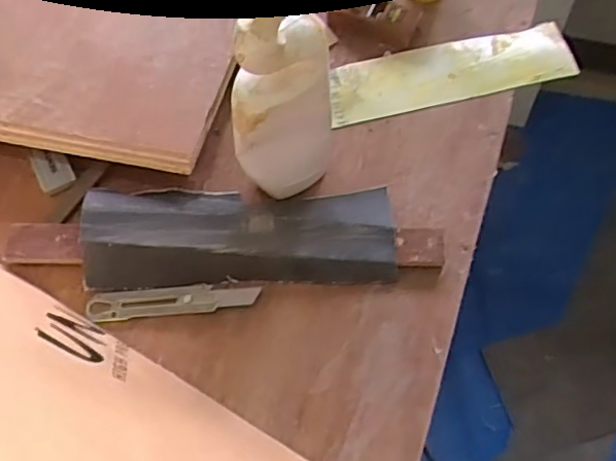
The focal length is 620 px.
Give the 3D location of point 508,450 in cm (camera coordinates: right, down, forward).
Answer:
(40.5, 44.5, 125.1)

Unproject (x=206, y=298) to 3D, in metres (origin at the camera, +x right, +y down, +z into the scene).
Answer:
(-0.099, 0.067, 0.607)

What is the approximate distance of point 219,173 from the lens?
67.9 centimetres

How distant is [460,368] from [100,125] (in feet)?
3.280

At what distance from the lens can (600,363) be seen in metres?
1.282

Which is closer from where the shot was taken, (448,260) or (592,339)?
(448,260)

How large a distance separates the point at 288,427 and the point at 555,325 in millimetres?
1032

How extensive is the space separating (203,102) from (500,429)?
0.991m

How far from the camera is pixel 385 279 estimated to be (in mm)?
619

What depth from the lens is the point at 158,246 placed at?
610 millimetres

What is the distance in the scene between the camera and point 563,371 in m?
1.301

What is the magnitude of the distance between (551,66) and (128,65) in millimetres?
487

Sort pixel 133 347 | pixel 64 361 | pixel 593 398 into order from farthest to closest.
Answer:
pixel 593 398, pixel 133 347, pixel 64 361

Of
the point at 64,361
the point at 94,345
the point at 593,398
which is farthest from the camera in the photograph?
the point at 593,398

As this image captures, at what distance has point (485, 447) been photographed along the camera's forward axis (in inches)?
50.70

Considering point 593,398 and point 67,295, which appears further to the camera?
point 593,398

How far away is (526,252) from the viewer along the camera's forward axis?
4.981ft

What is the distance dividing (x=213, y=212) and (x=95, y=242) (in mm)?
120

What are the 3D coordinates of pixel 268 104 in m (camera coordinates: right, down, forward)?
(-0.032, -0.101, 0.495)

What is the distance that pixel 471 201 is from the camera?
656mm

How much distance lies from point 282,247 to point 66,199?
24.8cm

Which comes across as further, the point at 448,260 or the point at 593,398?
the point at 593,398

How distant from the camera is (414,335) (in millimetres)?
603
